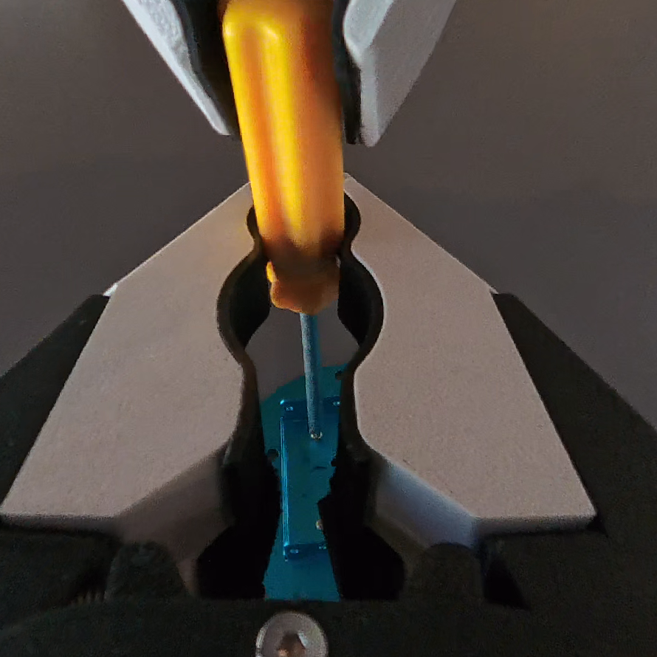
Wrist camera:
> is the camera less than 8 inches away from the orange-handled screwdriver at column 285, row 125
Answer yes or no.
Yes
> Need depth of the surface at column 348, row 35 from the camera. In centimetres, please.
Roughly 7.3 centimetres
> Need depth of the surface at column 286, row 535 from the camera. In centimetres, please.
Roughly 18.1 centimetres
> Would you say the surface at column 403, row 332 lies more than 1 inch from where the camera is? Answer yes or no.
Yes
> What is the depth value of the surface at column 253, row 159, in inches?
Roughly 3.7 inches
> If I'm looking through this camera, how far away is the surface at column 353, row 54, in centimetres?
Roughly 7.5 centimetres
